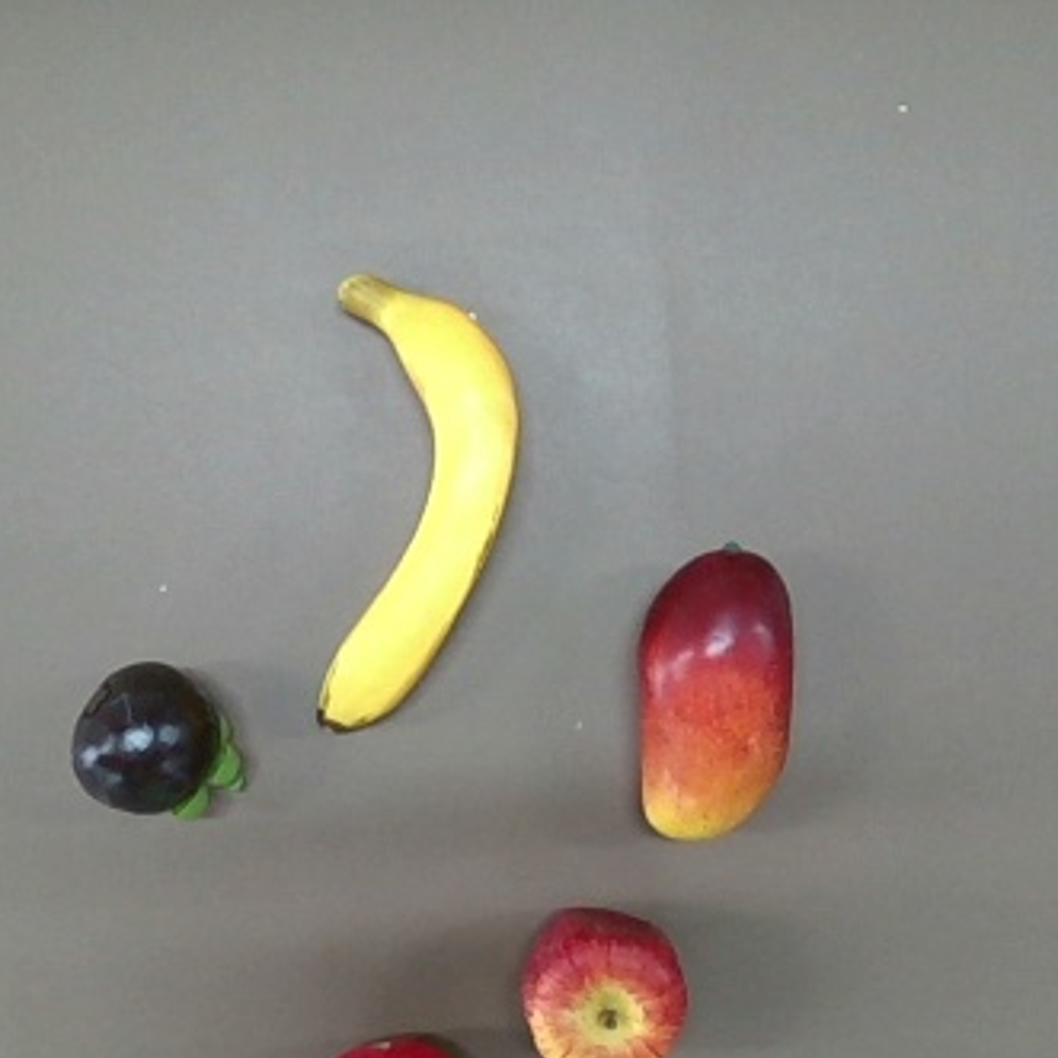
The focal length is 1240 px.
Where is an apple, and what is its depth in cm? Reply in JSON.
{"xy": [602, 982], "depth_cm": 49.4}
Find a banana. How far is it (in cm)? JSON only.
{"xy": [461, 378], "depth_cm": 50.3}
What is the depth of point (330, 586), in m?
0.543
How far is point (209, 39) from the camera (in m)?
0.520
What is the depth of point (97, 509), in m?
0.540
